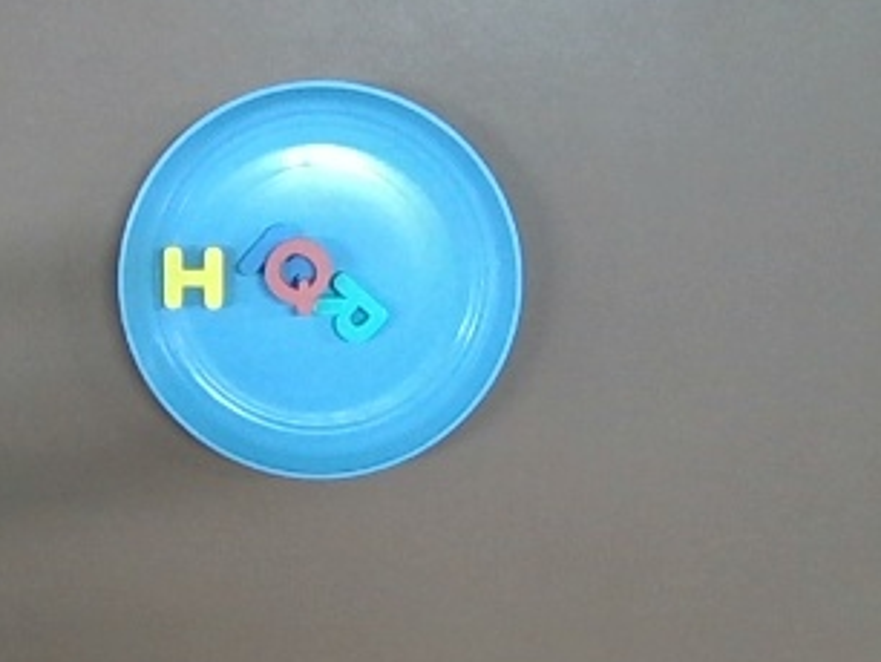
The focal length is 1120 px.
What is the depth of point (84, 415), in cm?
58.4
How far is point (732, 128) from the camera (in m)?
0.556
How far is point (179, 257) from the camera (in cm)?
55.7
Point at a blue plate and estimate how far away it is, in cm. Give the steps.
Pixel: (326, 407)
Endpoints: (140, 370), (501, 190)
Apparent size = √((501 − 140)² + (370 − 190)²) = 403 px
Physical size ≈ 19.8 cm
Depth = focal length × physical size ÷ apparent size = 1120 × 19.8 ÷ 403 = 55.0 cm
